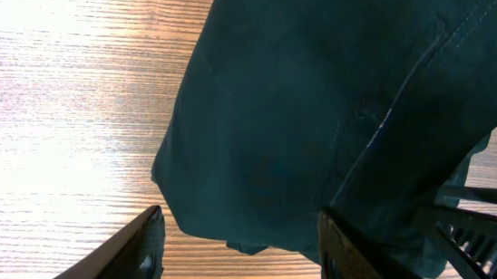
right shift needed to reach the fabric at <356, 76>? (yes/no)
yes

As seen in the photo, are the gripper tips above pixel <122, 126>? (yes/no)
no

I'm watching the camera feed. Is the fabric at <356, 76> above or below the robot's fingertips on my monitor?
above

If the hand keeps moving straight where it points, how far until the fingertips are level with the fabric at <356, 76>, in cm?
14.2 cm

